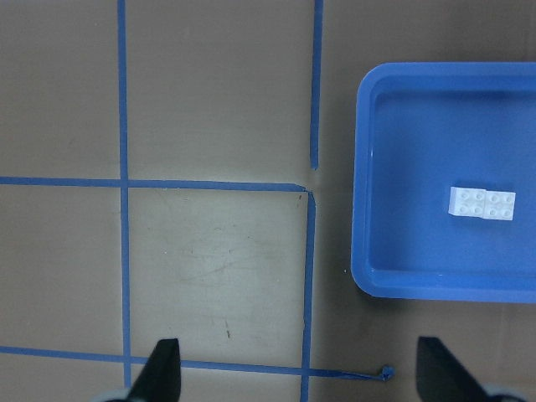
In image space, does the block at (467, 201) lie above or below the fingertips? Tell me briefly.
The block at (467, 201) appears above the fingertips in the photo.

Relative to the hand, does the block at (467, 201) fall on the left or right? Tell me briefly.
The block at (467, 201)? right.

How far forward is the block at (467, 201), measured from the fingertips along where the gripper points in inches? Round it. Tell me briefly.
About 11 inches, forward only.

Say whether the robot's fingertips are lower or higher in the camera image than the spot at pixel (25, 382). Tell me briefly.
In the camera image, the robot's fingertips appear higher than the spot at pixel (25, 382).

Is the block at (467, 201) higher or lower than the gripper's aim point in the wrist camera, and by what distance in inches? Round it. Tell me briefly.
Moving 1 inch up aligns it.

